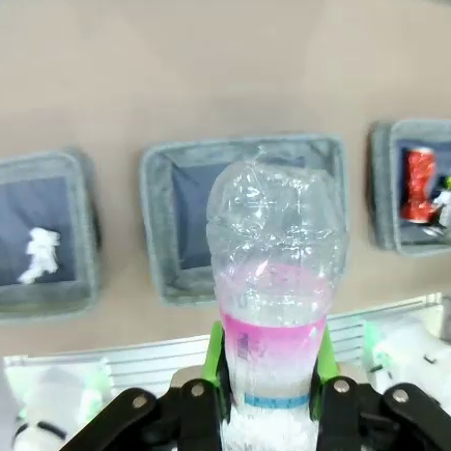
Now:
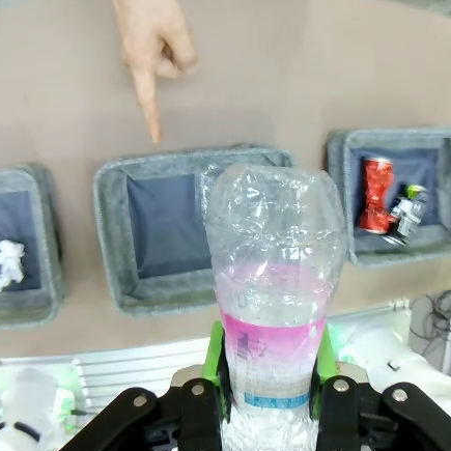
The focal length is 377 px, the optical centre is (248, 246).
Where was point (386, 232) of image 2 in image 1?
[428, 223]
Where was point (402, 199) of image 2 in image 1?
[442, 190]
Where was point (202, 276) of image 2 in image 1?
hidden
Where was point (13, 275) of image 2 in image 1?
[46, 265]
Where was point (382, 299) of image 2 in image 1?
[421, 291]
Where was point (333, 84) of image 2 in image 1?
[374, 75]
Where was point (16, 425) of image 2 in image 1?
[40, 425]
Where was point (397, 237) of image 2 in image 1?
[438, 228]
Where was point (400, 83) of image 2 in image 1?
[436, 76]
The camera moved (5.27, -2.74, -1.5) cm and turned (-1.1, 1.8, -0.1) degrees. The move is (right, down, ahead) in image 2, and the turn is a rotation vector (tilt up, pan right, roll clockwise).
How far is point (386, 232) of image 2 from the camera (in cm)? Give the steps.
In image 1: (428, 223)
Lens distortion: too large to triangulate
Depth by eye ~ 63.6 cm
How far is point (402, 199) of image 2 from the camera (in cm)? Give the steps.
In image 1: (442, 190)
Lens distortion: too large to triangulate
Depth by eye ~ 64.3 cm
